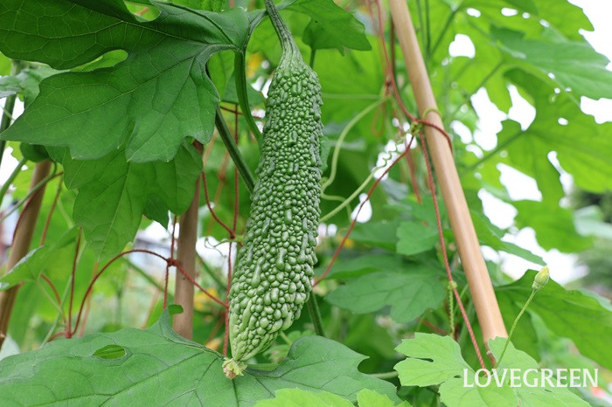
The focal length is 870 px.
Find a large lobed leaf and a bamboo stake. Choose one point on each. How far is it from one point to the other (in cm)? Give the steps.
Large lobed leaf: pixel (127, 192), depth ≈ 63.2 cm
Bamboo stake: pixel (188, 266), depth ≈ 65.7 cm
Difference in the image plane ≈ 6.9 cm
Depth difference = 65.7 − 63.2 = 2.5 cm
Straight-line distance = √(difference in the image plane² + depth difference²) = √(6.9² + 2.5²) = 7.3 cm
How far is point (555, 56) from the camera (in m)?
0.761
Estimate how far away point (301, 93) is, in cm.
55.7
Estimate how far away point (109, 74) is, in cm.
54.3
